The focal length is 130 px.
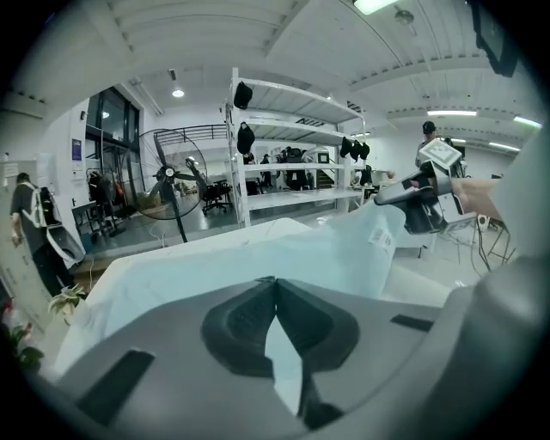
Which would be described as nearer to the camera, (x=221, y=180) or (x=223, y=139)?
(x=221, y=180)

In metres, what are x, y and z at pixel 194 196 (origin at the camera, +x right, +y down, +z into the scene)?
(-0.776, -0.199, 1.145)

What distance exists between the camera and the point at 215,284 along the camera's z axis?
226 millimetres

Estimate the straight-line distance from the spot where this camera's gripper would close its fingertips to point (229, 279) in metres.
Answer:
0.176

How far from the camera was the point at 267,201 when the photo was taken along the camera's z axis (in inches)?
53.69

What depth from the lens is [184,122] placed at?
14.948 ft

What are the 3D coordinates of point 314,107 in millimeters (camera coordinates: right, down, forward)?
(542, -1483, 1419)

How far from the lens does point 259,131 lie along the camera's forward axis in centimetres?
131.1

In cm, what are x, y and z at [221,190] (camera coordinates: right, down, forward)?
(-103.2, -51.6, 240.5)

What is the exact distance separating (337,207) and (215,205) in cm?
250.7

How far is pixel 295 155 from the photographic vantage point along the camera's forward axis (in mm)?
2506

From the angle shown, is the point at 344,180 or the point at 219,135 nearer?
the point at 344,180

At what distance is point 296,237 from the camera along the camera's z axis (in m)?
0.379

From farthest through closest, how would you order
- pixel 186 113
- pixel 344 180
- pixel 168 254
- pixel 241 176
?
1. pixel 186 113
2. pixel 344 180
3. pixel 241 176
4. pixel 168 254

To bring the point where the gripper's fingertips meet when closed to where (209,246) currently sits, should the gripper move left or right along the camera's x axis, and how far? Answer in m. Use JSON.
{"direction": "left", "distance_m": 0.207}

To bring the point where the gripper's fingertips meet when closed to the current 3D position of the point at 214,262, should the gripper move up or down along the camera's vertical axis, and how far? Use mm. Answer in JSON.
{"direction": "down", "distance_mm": 59}

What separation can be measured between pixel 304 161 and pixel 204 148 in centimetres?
588.0

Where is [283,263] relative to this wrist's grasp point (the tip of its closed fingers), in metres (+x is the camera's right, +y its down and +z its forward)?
(0.012, 0.051, 0.169)

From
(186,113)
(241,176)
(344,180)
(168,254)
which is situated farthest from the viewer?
(186,113)

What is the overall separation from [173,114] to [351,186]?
768.1 cm

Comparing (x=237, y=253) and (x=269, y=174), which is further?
(x=269, y=174)

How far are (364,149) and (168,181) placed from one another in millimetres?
2445

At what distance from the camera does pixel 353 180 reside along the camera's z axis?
2.302m

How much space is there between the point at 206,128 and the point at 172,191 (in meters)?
6.325

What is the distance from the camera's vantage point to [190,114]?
4510 mm

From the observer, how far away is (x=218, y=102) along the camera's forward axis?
473.0 centimetres

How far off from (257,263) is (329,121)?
260.6 cm
